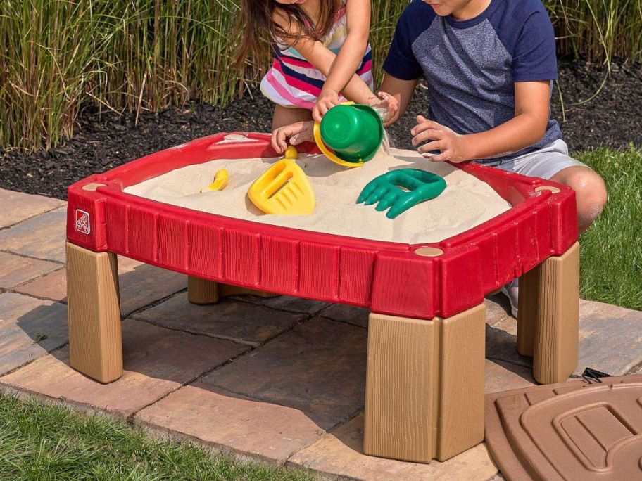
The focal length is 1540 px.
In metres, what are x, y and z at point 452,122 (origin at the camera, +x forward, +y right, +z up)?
(4.47, 0.38, 0.34)

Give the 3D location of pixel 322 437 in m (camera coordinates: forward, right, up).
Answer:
(3.34, 0.00, -0.43)

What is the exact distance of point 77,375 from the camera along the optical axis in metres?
3.80

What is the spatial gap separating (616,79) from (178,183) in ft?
14.4

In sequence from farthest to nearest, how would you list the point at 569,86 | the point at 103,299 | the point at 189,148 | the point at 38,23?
the point at 569,86 → the point at 38,23 → the point at 189,148 → the point at 103,299

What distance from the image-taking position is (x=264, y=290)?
325 centimetres

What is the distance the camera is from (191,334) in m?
4.20

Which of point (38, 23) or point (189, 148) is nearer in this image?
point (189, 148)

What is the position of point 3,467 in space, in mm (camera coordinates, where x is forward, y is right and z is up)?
(3185, -656, -470)

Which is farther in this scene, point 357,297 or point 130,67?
point 130,67

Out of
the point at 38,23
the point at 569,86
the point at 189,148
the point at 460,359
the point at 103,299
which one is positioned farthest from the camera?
the point at 569,86

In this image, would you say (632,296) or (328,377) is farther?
(632,296)

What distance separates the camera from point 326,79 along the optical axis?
4339 mm

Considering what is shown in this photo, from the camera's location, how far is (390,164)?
158 inches

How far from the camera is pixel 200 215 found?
3.35 meters

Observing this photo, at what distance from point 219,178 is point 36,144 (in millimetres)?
2688

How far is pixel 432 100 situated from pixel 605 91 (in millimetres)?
3395

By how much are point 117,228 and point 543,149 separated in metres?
1.41

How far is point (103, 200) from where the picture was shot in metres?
3.55

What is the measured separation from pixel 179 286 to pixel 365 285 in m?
1.71

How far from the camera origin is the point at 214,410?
354cm

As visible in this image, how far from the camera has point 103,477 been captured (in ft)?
10.2

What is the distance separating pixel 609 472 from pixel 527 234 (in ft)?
1.91
